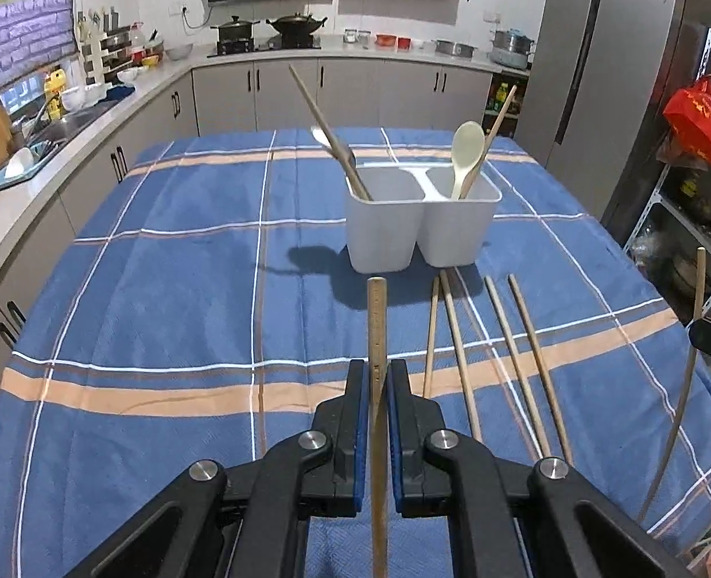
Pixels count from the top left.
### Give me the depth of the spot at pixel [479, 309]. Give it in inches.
13.5 inches

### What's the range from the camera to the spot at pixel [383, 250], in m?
0.346 meters

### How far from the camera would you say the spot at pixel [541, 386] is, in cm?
27.9 centimeters

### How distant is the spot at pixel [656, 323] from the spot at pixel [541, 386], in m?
0.229 meters

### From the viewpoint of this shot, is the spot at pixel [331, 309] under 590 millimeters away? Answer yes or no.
Yes

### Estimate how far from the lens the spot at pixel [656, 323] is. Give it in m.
0.330 meters

